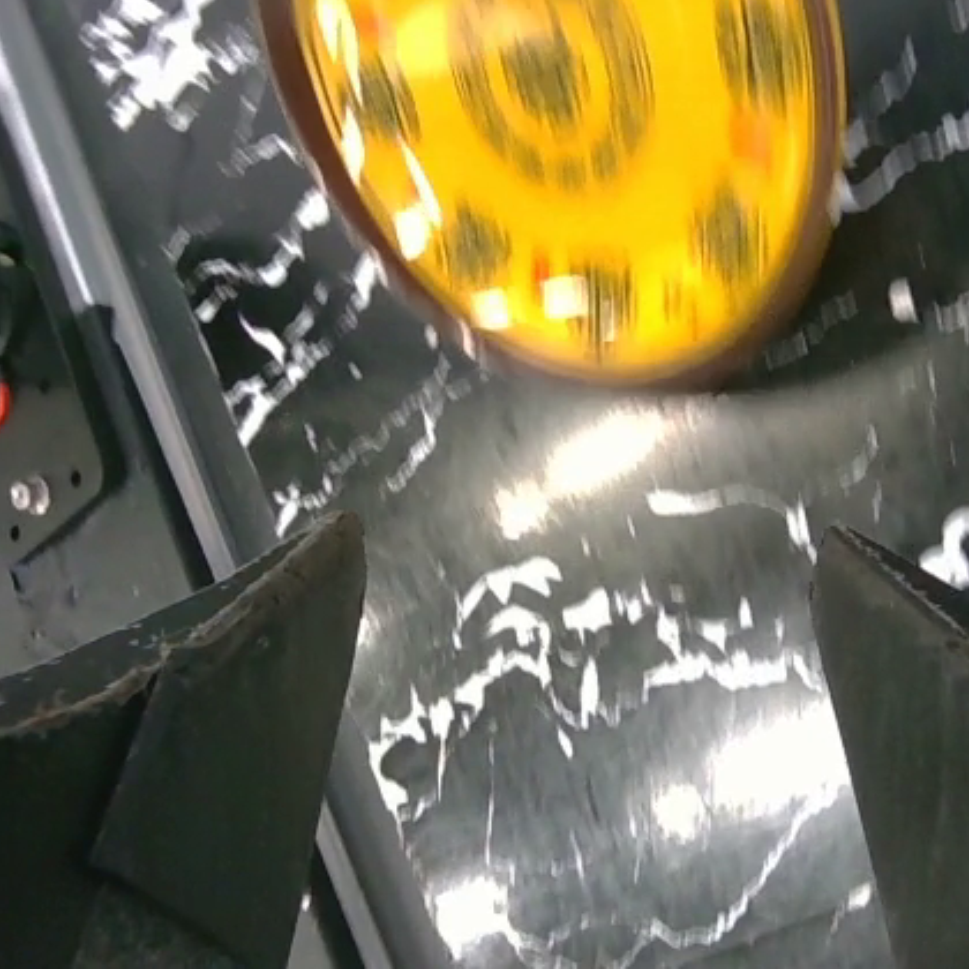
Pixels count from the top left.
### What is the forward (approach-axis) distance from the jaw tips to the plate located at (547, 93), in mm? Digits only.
104

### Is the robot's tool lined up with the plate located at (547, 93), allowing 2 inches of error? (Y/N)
Y

